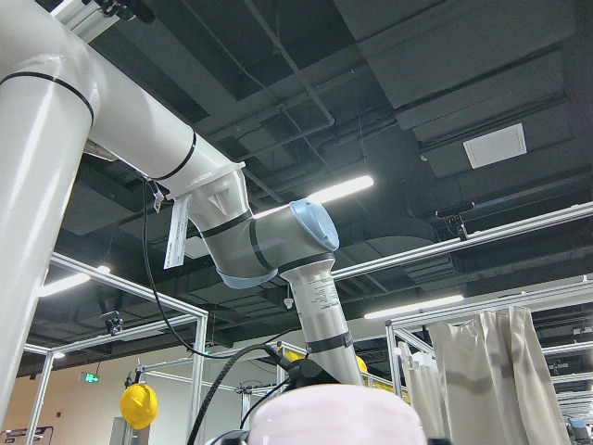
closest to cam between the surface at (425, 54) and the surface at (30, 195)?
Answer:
The surface at (30, 195).
